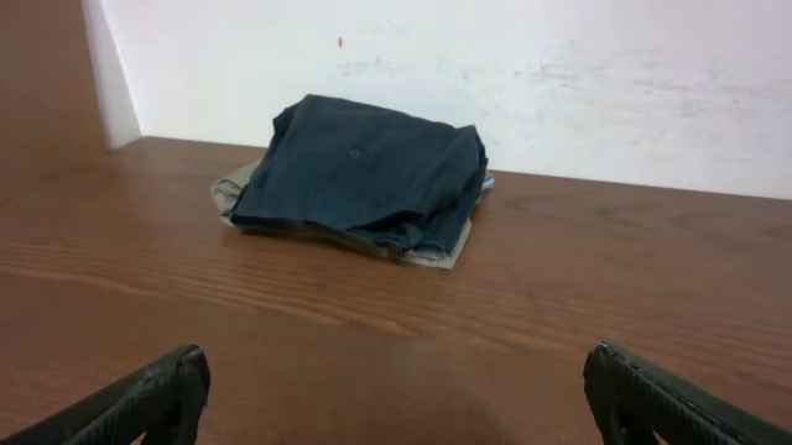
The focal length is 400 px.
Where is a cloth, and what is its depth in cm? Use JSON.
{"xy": [369, 171], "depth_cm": 43.5}
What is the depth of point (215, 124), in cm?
65.0
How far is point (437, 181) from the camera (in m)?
0.410
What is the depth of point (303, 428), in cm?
25.5
